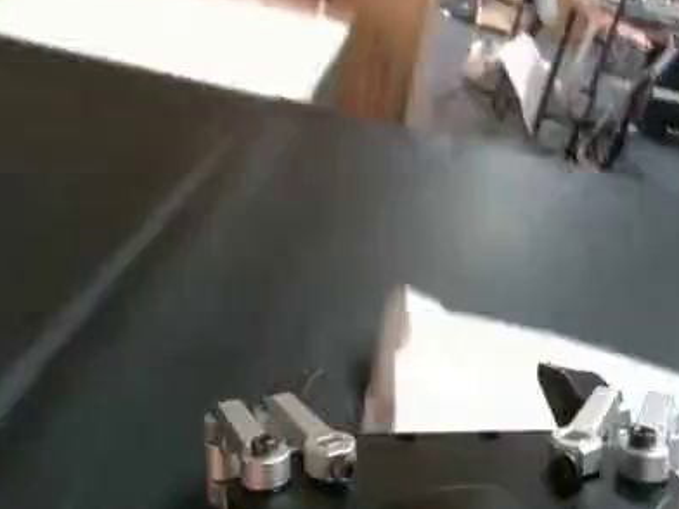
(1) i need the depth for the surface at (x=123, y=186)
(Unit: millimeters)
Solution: 394 mm from the camera.
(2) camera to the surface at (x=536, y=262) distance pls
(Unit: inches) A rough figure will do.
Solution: It's 16 in away.
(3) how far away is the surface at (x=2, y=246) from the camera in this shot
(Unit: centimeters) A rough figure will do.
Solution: I'd estimate 32 cm.
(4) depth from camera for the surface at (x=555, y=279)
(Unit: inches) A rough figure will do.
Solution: Maybe 15 in.
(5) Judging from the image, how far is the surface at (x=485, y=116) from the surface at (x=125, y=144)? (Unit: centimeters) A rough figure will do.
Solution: 316 cm or so.
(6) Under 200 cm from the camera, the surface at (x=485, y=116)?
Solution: No.
